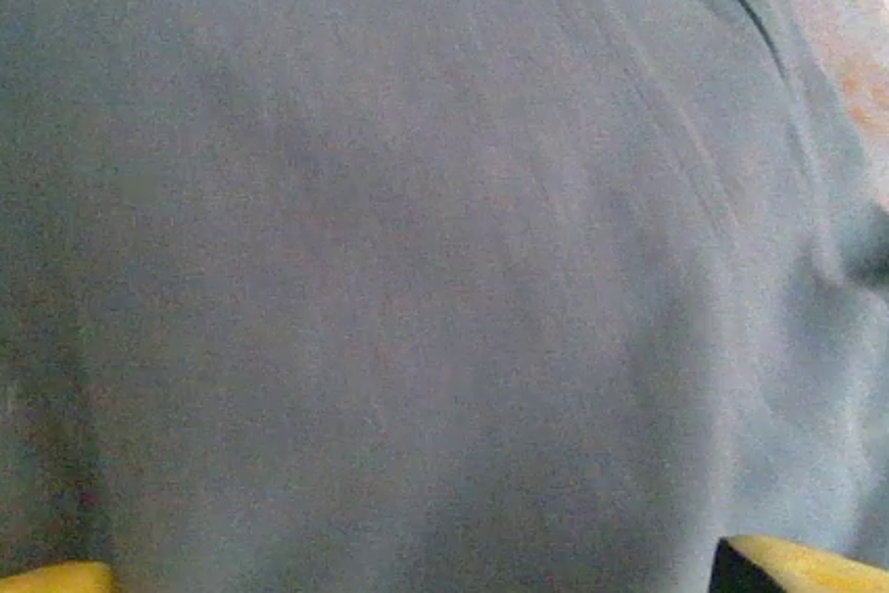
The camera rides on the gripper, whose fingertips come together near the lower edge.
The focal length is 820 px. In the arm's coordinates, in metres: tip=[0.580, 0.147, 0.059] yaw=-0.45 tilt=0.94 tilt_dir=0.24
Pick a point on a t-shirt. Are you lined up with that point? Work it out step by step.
T-shirt: at (370, 193)
Going straight down, the gripper lands at: (394, 577)
Gap right in the image: about -0.003 m
Gap up in the image: about 0.045 m
Image right, in the arm's axes = (cos(yaw), sin(yaw)) = (cos(-0.45), sin(-0.45)) = (0.900, -0.435)
Image up, in the arm's axes = (-sin(yaw), cos(yaw)) = (0.435, 0.900)
Move = gap right * image right + gap up * image up = -0.003 * (0.900, -0.435) + 0.045 * (0.435, 0.900) = (0.017, 0.042) m
New position = tip + move = (0.580, 0.147) + (0.017, 0.042) = (0.597, 0.189) m
Length of the move = sqrt(0.017^2 + 0.042^2) = 0.045 m
Lined up (within 0.02 m)? 0.045 >= 0.02, so no
